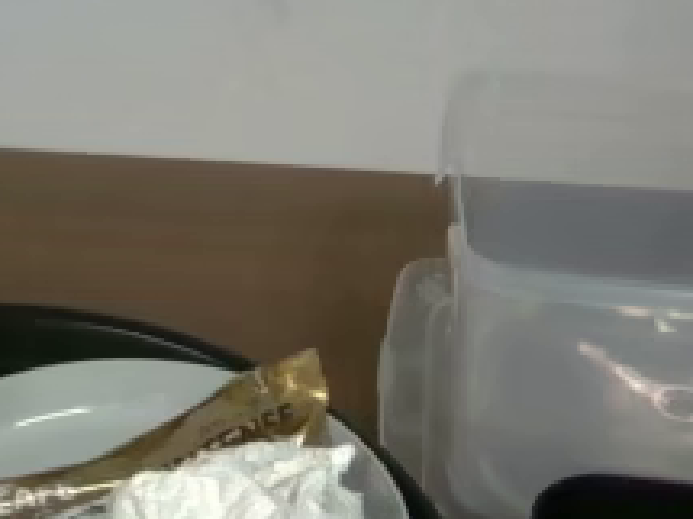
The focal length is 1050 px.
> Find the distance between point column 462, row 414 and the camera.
The camera is 33.9 cm from point column 462, row 414.
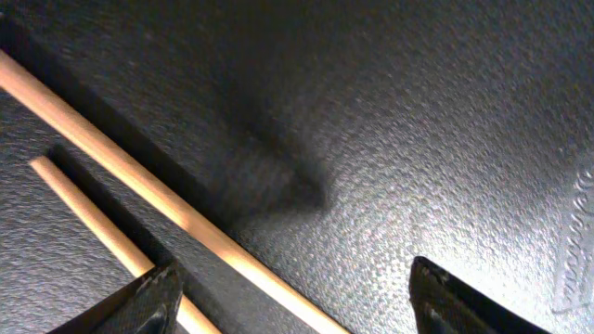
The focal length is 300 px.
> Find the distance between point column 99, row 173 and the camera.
The camera is 9.8 cm from point column 99, row 173.
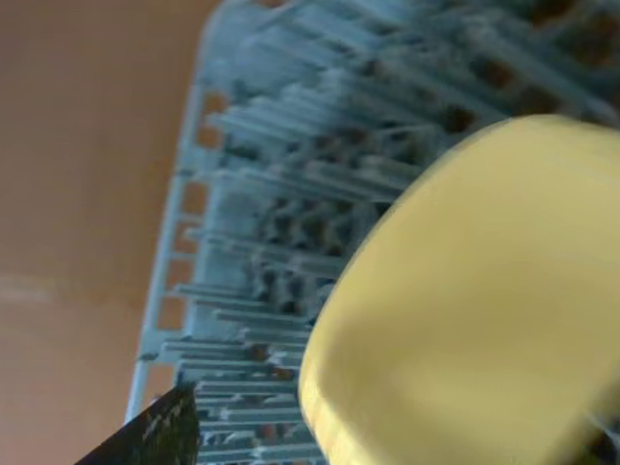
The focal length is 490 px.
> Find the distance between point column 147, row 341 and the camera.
The camera is 49.2 cm from point column 147, row 341.
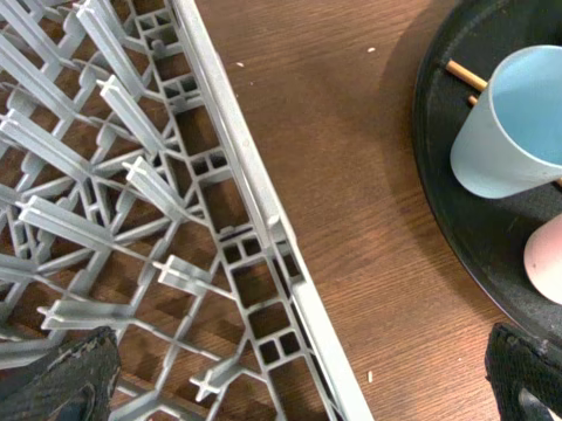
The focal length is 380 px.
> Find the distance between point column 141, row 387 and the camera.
The camera is 24.4 cm from point column 141, row 387.
